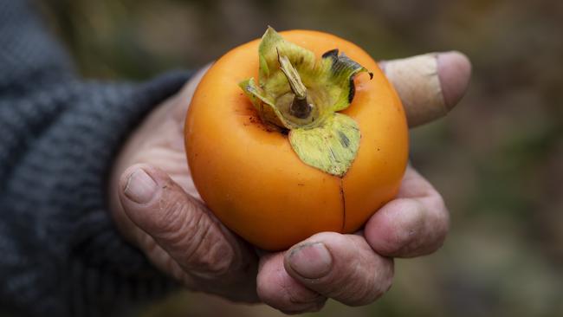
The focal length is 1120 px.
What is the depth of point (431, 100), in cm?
45.3
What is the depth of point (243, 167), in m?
0.375
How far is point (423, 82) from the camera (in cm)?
45.1
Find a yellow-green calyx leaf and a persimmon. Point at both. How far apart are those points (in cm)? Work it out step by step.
Yellow-green calyx leaf: at (307, 101), depth: about 38.8 cm
Persimmon: at (295, 139), depth: about 37.8 cm
Offset across the image: about 1.4 cm
Depth offset = 38.8 - 37.8 = 1.0 cm
Straight-line distance = sqrt(offset across the image^2 + depth offset^2) = sqrt(1.4^2 + 1.0^2) = 1.7 cm
